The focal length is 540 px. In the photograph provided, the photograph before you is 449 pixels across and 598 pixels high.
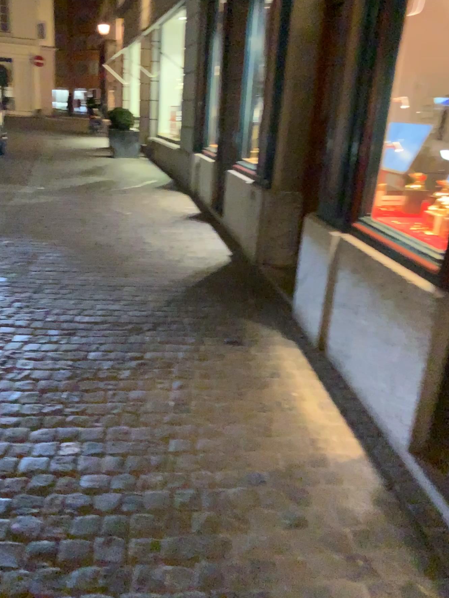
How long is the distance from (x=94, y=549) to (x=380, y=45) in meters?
2.59

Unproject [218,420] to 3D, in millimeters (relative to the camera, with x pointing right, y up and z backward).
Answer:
(-26, -557, -2469)

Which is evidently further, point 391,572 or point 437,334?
point 437,334

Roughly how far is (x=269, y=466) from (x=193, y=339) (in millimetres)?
1240

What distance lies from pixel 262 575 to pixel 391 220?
1930 millimetres

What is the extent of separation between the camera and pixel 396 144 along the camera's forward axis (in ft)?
9.21

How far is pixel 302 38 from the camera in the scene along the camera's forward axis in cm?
418

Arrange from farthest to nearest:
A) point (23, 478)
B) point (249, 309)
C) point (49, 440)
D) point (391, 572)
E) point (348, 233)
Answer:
point (249, 309) → point (348, 233) → point (49, 440) → point (23, 478) → point (391, 572)

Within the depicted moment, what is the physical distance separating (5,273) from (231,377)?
221cm

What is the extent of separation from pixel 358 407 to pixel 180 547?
124cm

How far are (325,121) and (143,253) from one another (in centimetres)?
195

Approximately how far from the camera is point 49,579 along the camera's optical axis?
63.4 inches

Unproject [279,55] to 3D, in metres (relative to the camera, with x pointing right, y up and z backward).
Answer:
(0.46, 2.02, -4.43)

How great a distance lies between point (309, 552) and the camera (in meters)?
1.77

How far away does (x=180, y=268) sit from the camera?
4545 millimetres

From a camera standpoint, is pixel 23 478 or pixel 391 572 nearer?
pixel 391 572

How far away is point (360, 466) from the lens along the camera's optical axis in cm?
220

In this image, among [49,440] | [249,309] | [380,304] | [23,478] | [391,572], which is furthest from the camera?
[249,309]

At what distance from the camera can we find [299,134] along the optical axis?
174 inches

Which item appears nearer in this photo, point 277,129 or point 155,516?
point 155,516

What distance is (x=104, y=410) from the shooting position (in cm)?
249

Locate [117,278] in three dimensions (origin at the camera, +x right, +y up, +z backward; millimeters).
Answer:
(-844, 160, -4230)

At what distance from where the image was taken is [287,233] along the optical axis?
4.62 meters
